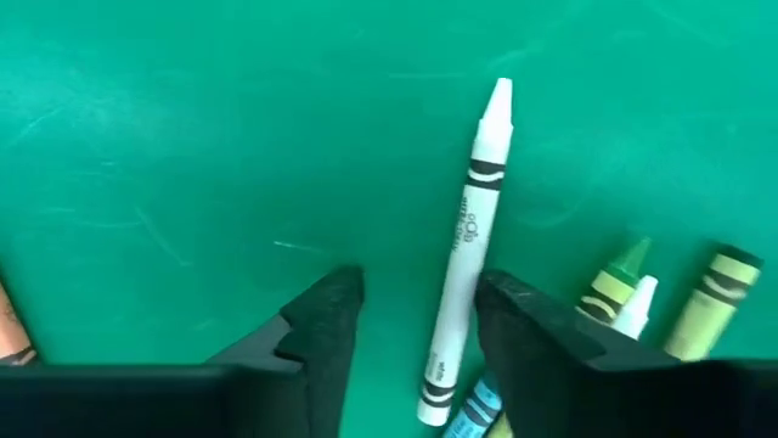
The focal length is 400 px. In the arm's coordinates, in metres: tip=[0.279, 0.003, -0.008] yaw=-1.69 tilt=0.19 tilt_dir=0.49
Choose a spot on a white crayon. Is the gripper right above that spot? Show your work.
White crayon: at (466, 231)
Where the gripper would land: (425, 282)
Gap right in the image ≈ 0.010 m
Gap up in the image ≈ 0.015 m
Image right, in the arm's axes = (cos(yaw), sin(yaw)) = (cos(-1.69), sin(-1.69)) = (-0.119, -0.993)
Image up, in the arm's axes = (-sin(yaw), cos(yaw)) = (0.993, -0.119)
Move = gap right × image right + gap up × image up = 0.010 × (-0.119, -0.993) + 0.015 × (0.993, -0.119) = (0.014, -0.012) m
Target = tip + move = (0.279, 0.003) + (0.014, -0.012) = (0.293, -0.009) m
Length of the move = √(0.014² + (-0.012)²) = 0.018 m
Lined up (within 0.02 m)? 0.018 < 0.02, so yes
